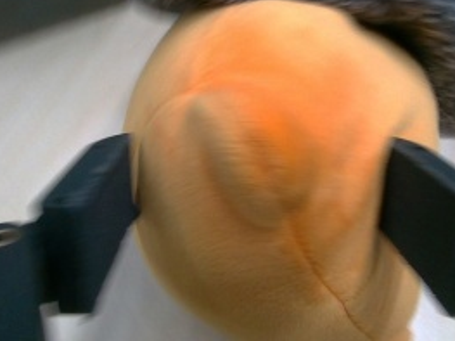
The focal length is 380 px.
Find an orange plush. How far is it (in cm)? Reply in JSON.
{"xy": [279, 94], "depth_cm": 8.5}
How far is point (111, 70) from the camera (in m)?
0.273
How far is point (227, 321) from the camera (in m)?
0.093
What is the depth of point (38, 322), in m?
0.047
